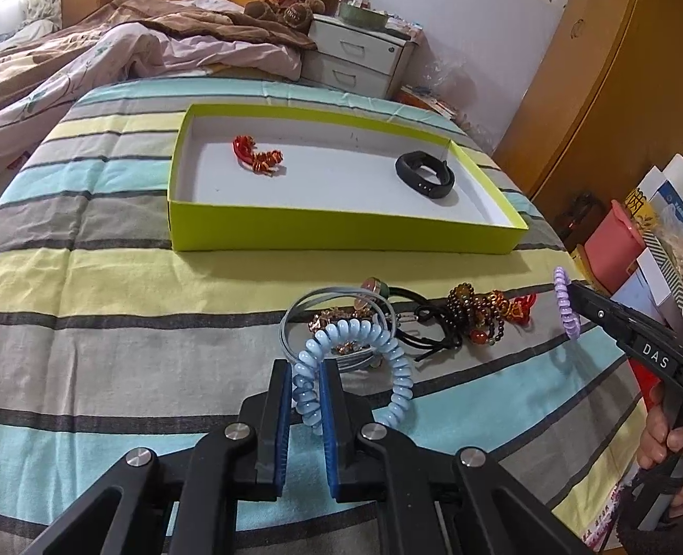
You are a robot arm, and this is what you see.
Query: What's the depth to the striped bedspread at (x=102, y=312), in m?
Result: 0.126 m
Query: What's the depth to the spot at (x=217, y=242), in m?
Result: 0.168 m
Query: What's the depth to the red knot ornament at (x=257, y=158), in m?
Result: 0.233 m
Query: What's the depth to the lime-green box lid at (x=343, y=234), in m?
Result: 0.190 m
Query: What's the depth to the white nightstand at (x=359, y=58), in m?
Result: 1.085 m
